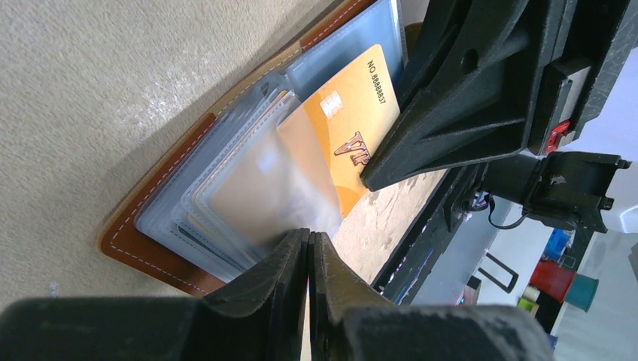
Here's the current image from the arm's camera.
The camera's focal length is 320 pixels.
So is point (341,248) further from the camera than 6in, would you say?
Yes.

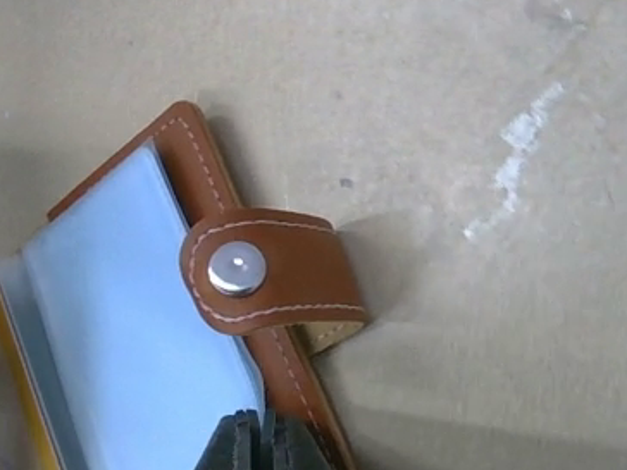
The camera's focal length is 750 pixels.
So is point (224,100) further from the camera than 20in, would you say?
No.

